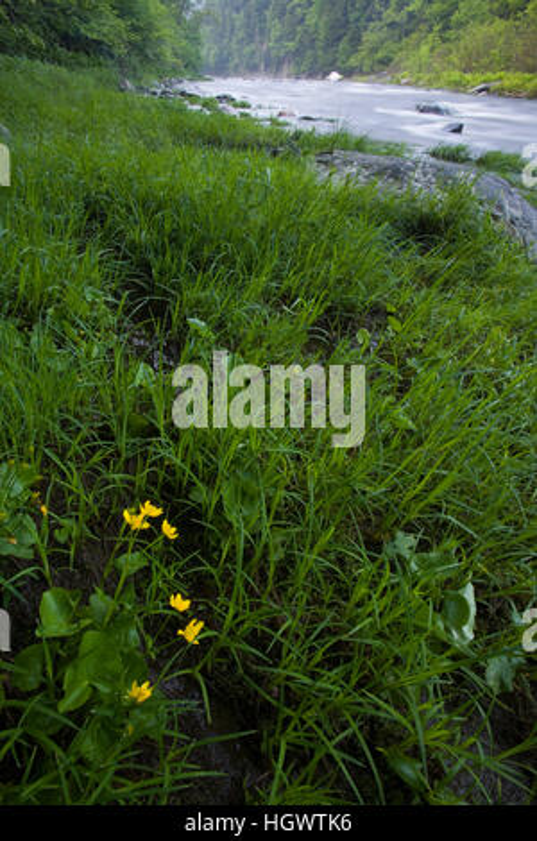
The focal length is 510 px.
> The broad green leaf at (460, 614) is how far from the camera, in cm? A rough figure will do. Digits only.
76
